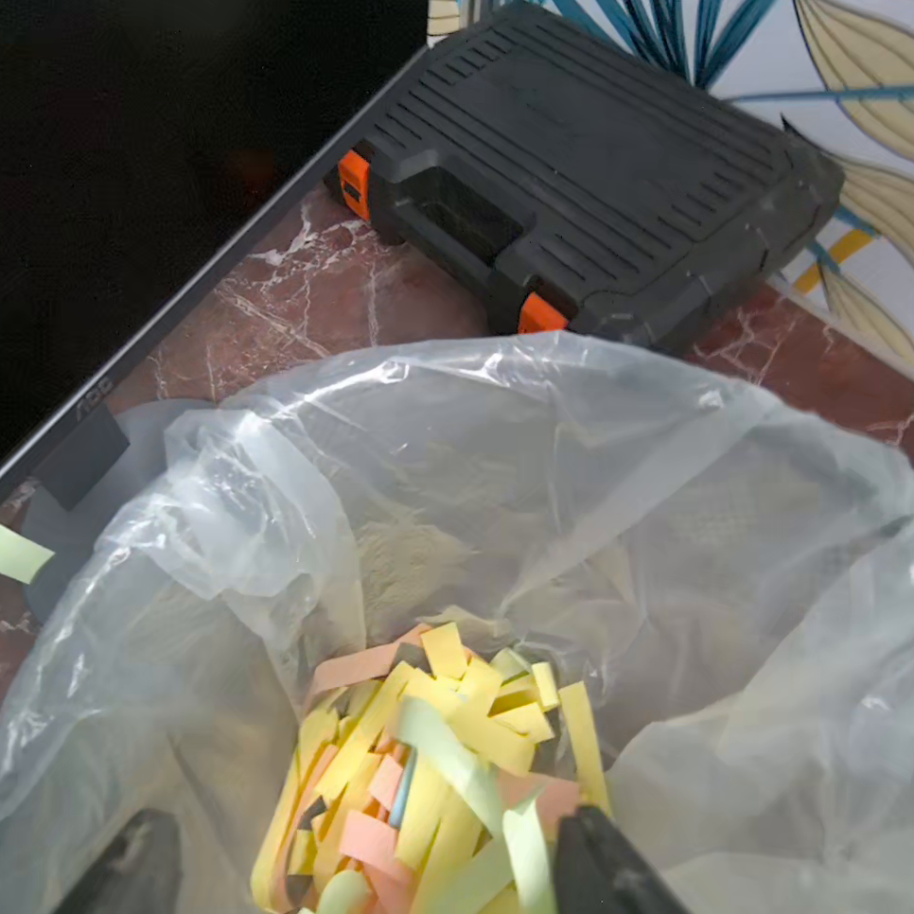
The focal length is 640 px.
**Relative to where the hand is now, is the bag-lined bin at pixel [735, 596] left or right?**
right

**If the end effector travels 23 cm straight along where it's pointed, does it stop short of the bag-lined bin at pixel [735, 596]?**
Nope.

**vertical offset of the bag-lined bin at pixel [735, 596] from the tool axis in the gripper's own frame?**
3.2 cm down.

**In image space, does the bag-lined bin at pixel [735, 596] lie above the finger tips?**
Yep.

